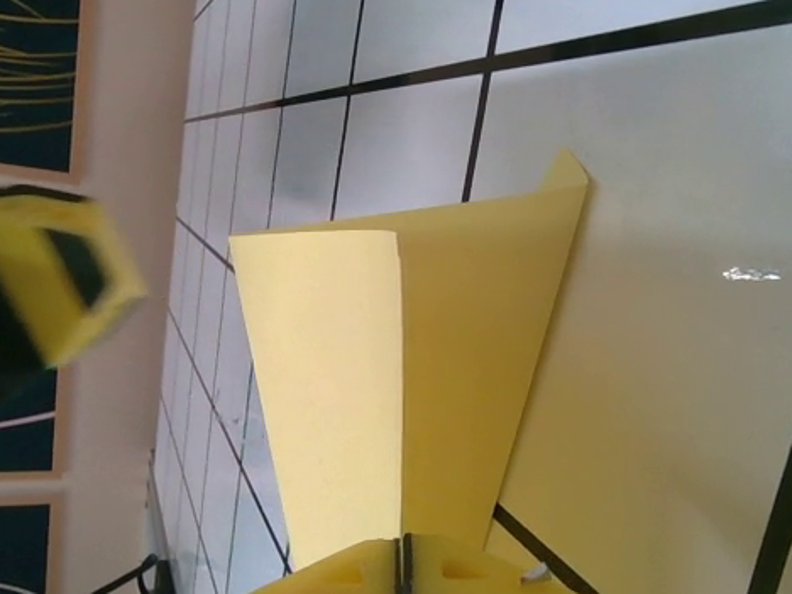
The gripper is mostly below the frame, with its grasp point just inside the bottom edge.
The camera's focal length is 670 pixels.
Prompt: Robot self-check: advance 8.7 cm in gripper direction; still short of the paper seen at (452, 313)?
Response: no

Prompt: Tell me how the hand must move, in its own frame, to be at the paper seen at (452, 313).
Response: right by 0.9 cm, up by 2.3 cm and forward by 3.8 cm

